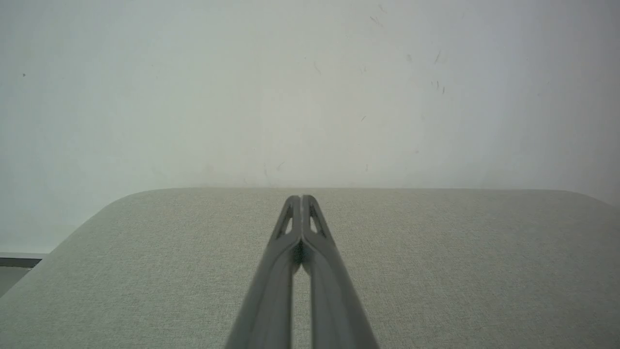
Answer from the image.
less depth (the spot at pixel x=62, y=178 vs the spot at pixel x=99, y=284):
spot at pixel x=99, y=284
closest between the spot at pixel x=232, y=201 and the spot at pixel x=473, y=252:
spot at pixel x=473, y=252
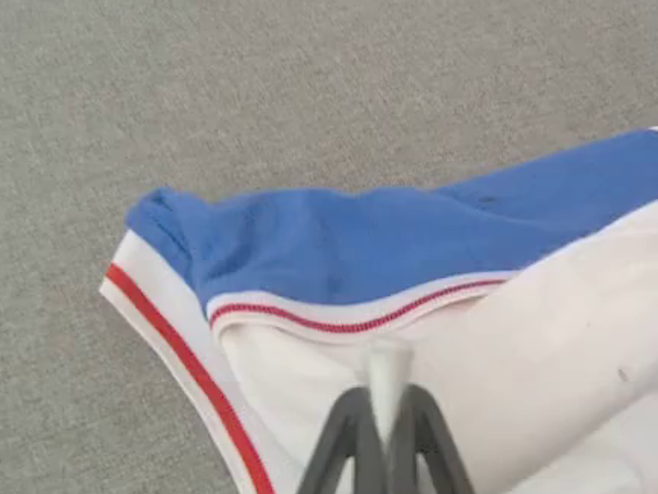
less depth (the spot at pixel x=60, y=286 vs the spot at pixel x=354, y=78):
spot at pixel x=60, y=286
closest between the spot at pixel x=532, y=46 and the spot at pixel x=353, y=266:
spot at pixel x=353, y=266
